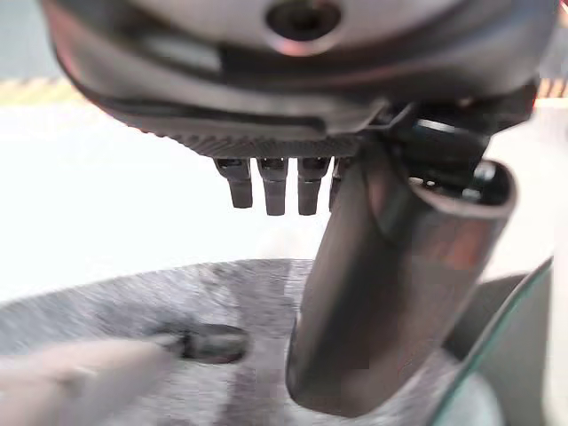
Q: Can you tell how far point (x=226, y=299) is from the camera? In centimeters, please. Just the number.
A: 53.0
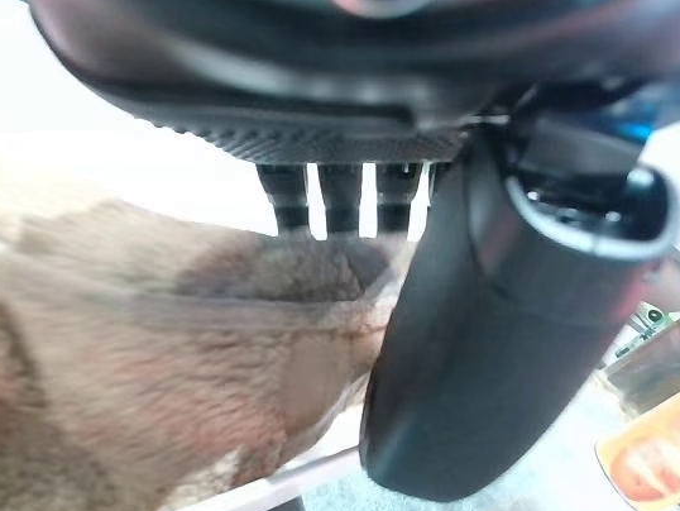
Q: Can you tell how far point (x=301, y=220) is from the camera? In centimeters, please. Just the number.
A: 13.3
